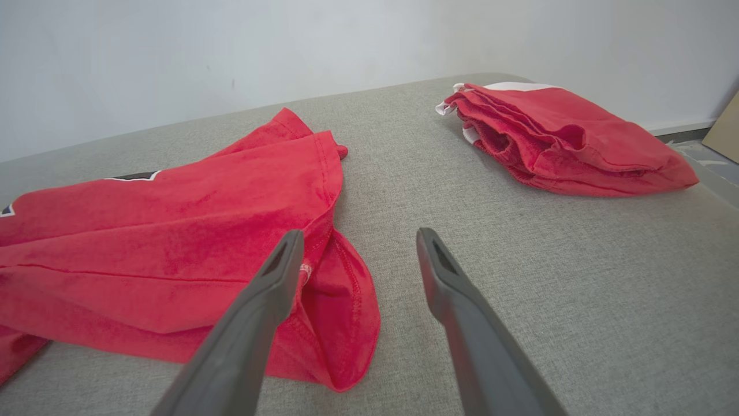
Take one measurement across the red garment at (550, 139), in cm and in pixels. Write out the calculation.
Actual span ≈ 17.9 cm
Opposite edges: (455, 92), (656, 192)
Span in the image = √((656 - 455)² + (192 - 92)²) = 225 px
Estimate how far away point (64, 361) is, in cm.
15.9
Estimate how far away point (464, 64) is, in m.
0.559
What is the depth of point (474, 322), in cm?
7.4
